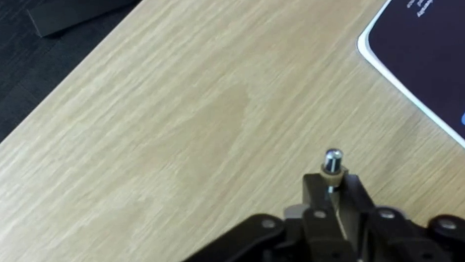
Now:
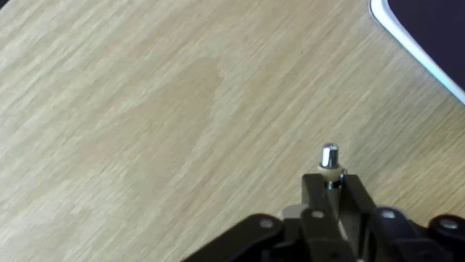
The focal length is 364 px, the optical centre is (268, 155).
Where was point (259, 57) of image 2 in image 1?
[277, 83]
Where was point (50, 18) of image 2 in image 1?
[126, 58]
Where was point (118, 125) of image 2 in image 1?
[174, 135]
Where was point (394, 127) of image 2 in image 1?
[377, 134]
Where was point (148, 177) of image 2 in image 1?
[195, 173]
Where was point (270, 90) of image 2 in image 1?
[284, 108]
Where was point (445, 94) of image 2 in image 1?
[414, 109]
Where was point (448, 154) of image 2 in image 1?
[418, 153]
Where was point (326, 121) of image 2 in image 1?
[326, 130]
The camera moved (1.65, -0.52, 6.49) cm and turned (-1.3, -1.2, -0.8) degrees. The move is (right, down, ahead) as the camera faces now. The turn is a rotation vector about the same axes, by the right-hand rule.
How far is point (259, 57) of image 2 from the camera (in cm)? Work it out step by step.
Same point in image 1: (277, 83)
Lens distortion: small
Without the rotation = (277, 83) rotated by (1.3, 1.2, 0.8) degrees = (286, 75)
Parallax in x = 286 - 259 = 27 px
Pixels from centre = 286 - 268 = 18 px
Depth = (focal length * move right - pixels from centre * move ahead) / parallax = (364 * 1.65 - 18 * 6.49) / 27 = (600.6 - 116.82) / 27 = 483.78 / 27 = 17.9 cm
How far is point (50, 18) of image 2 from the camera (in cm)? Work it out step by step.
Same point in image 1: (126, 58)
Lens distortion: small
Without the rotation = (126, 58) rotated by (1.3, 1.2, 0.8) degrees = (135, 48)
Parallax in x = 135 - 50 = 85 px
Pixels from centre = 135 - 268 = -133 px
Depth = (focal length * move right - pixels from centre * move ahead) / parallax = (364 * 1.65 - (-133) * 6.49) / 85 = (600.6 - (-863.17)) / 85 = 1463.77 / 85 = 17.2 cm
